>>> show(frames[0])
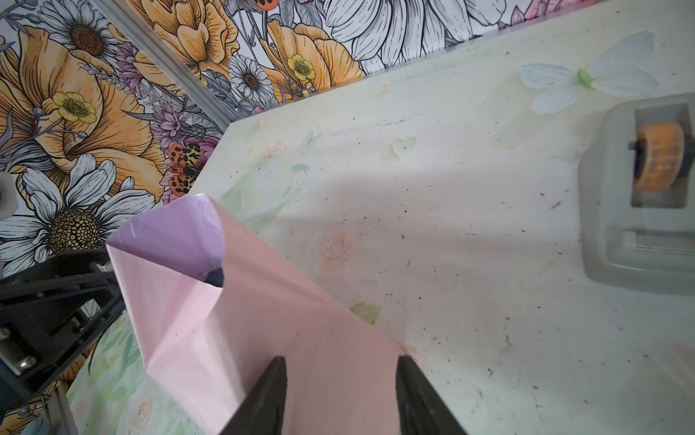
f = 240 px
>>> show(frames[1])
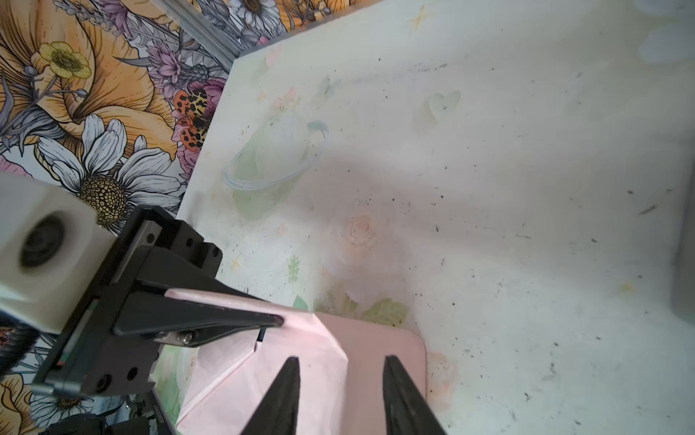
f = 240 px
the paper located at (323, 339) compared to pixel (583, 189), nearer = paper located at (323, 339)
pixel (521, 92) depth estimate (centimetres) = 22.5
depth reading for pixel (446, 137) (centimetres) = 25.6
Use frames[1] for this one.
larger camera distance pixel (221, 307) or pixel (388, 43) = pixel (388, 43)
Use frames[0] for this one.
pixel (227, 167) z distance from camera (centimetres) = 60.0
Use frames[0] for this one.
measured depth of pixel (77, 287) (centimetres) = 16.0
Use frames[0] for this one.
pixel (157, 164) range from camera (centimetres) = 65.0
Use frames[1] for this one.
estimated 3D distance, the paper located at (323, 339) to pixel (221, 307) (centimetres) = 6.0
